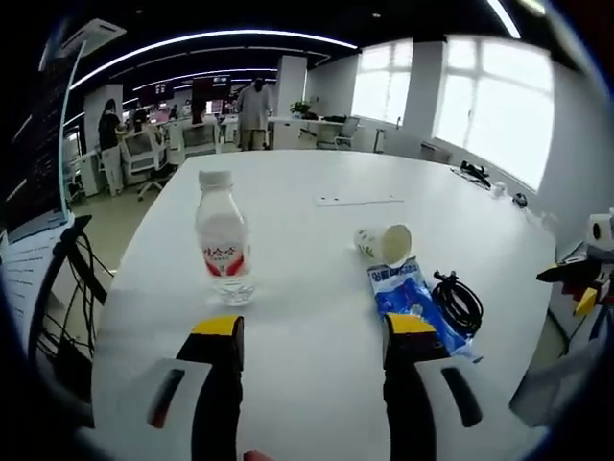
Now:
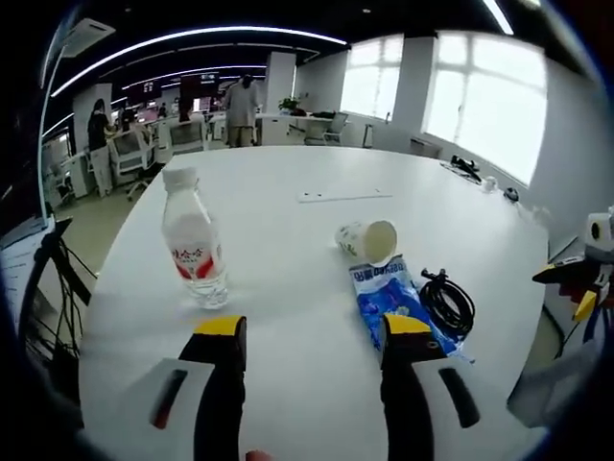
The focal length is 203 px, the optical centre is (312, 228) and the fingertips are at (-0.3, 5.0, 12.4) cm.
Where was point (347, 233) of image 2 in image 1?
[365, 235]
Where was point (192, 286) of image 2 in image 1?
[219, 283]
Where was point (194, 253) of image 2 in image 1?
[226, 251]
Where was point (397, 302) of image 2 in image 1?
[412, 300]
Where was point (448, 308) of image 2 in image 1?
[458, 308]
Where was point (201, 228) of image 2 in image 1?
[234, 228]
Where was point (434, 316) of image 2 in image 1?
[445, 315]
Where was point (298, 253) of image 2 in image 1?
[318, 254]
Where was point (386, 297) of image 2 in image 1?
[401, 296]
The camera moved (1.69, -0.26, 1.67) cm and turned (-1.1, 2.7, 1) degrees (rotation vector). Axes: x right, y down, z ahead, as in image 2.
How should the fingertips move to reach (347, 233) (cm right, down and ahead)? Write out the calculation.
Match in image 1: (365, 235)
Lens distortion: small
Corrected for the turn = (365, 235) rotated by (1.1, -2.7, -1) degrees = (355, 230)
Disparity in x = 355 - 347 = 8 px, too small to triangulate
Depth ≈ 30.0 cm
Right of the camera = (x - centre x) · depth / focal length = (347 - 312) · 30.0 / 203 = 5.2 cm
Down from the camera = (y - centre y) · depth / focal length = (233 - 228) · 30.0 / 203 = 0.7 cm
Offset = (right, down, depth) - fingertips = (5.2, 0.7, 30.0) - (-0.3, 5.0, 12.4) = (5.5, -4.3, 17.6) cm
Would the fingertips close on that exact spot? no
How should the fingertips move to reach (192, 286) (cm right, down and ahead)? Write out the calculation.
Match in image 1: (219, 283)
Lens distortion: too large to triangulate
Depth ≈ 18.7 cm
Right of the camera ≈ -13.2 cm
Down from the camera ≈ 6.4 cm
Offset = (right, down, depth) - fingertips = (-13.2, 6.4, 18.7) - (-0.3, 5.0, 12.4) = (-12.9, 1.4, 6.3) cm
Would the fingertips close on that exact spot? no
